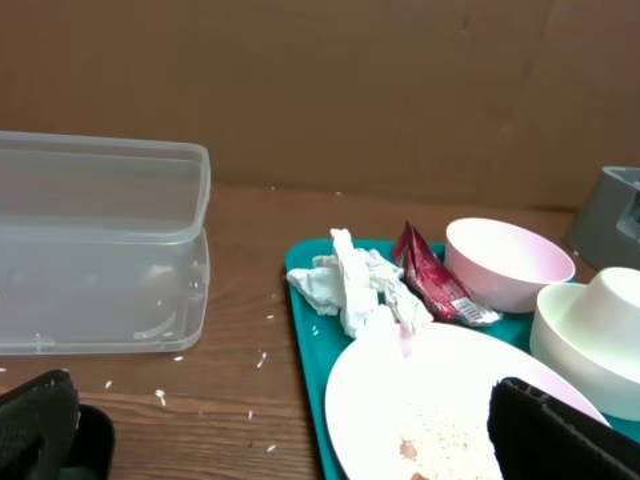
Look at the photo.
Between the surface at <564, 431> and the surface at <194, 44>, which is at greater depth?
The surface at <194, 44>.
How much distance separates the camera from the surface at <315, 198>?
~60.1 cm.
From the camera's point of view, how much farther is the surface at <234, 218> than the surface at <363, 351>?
~20.4 cm.
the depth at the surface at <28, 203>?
~40.8 cm.
